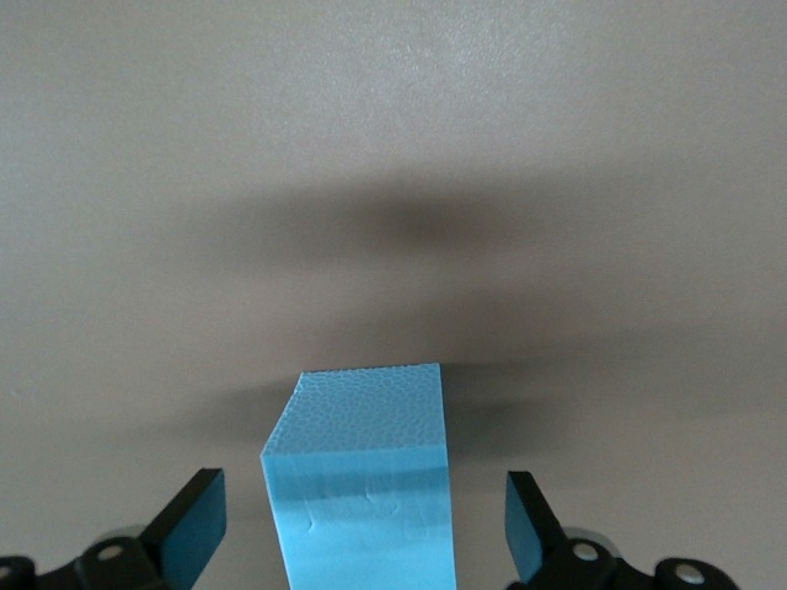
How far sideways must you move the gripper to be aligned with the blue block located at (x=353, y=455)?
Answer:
0.003 m left
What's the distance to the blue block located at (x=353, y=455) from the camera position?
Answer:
0.148 m
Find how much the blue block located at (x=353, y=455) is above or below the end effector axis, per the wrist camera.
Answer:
0.015 m up
